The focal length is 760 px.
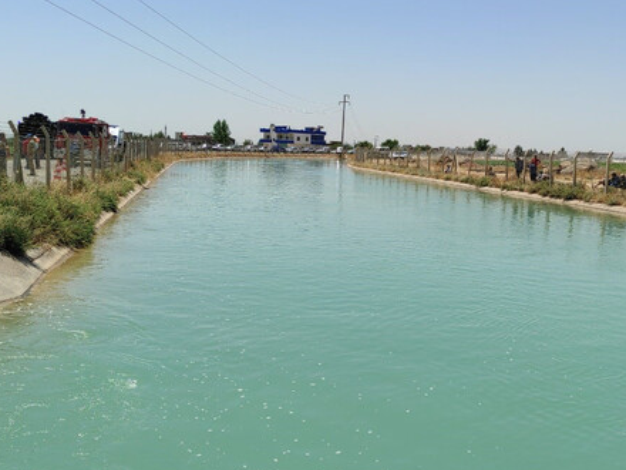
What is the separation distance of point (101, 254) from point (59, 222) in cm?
110

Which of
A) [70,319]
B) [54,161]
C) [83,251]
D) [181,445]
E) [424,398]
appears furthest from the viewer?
[54,161]

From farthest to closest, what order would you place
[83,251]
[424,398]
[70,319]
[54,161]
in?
[54,161]
[83,251]
[70,319]
[424,398]

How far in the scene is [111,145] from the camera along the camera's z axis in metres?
33.9

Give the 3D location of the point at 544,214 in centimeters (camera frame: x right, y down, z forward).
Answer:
(886, -79, 2879)

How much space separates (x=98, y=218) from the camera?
2075 cm

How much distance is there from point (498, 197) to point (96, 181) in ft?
66.9

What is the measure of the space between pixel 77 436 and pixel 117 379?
1383 mm

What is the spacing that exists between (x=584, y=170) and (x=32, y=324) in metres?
51.2

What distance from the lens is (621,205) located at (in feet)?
99.7

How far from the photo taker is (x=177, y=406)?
7.26m

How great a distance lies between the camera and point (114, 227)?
67.2 ft

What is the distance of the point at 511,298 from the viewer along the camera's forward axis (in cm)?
1262

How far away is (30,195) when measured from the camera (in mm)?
15625

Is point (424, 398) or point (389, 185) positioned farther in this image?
point (389, 185)

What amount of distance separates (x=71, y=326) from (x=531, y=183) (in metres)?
33.0

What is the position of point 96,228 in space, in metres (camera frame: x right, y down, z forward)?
(-5.51, -0.17, 19.45)

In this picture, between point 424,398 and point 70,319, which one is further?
point 70,319

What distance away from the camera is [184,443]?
6494mm

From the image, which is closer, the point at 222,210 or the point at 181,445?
the point at 181,445

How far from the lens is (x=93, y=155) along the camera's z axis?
2674 cm

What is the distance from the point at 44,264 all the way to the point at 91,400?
22.6ft

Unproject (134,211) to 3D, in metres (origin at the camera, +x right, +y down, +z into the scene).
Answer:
(-5.78, -0.77, 24.76)
